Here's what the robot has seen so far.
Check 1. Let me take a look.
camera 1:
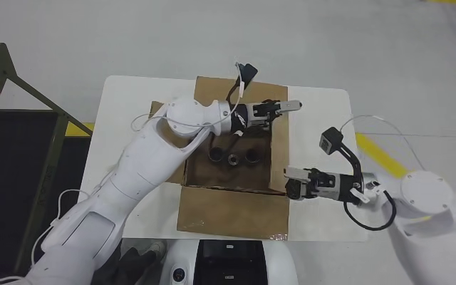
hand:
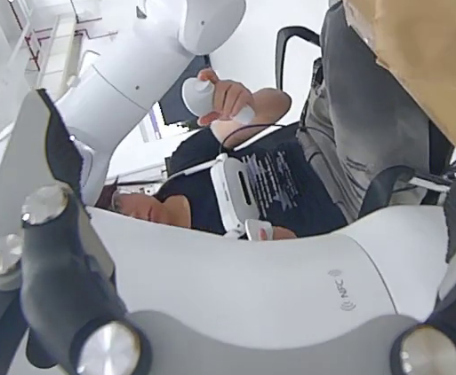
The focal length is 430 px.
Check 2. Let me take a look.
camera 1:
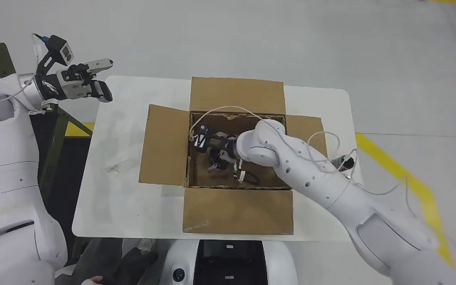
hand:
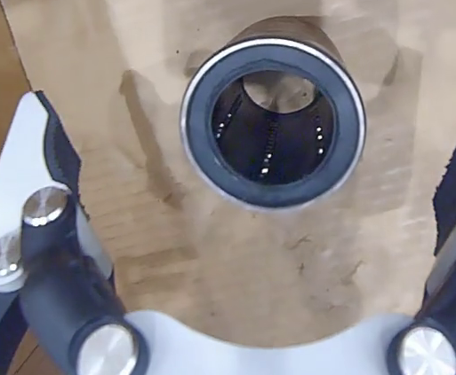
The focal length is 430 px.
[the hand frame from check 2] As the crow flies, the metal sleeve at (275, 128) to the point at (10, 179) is 4 inches.
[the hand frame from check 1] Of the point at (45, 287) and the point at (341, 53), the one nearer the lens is the point at (45, 287).
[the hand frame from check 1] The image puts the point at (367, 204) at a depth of 33 inches.
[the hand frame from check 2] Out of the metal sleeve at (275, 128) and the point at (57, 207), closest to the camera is the point at (57, 207).
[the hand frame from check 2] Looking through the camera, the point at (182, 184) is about 8 inches away.
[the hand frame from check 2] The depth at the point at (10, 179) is 4 inches.
